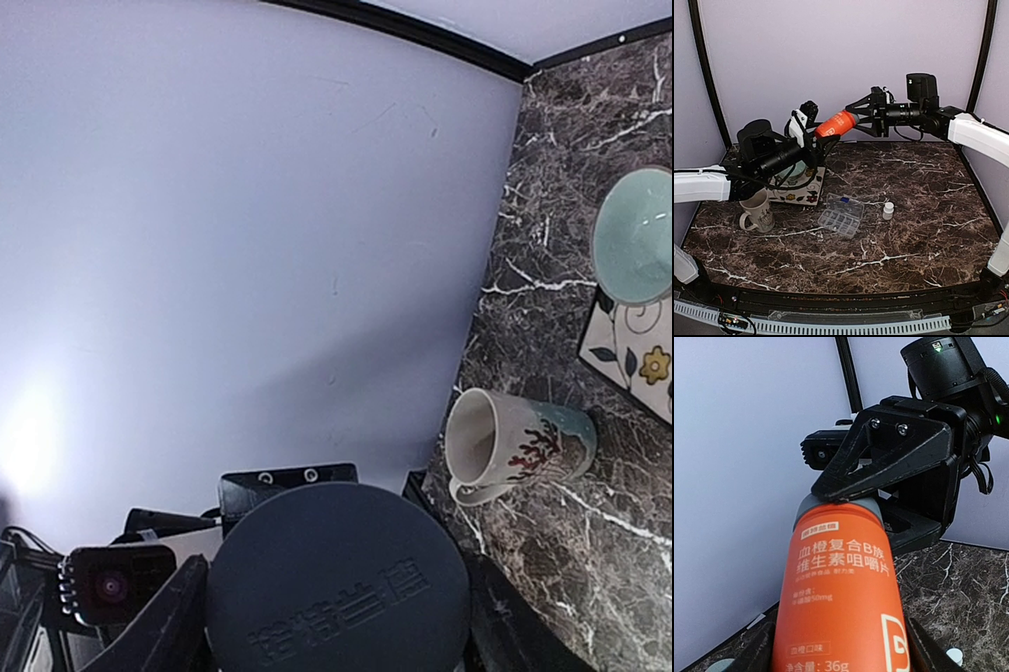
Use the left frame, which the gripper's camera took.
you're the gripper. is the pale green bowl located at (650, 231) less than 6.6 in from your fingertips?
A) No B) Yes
A
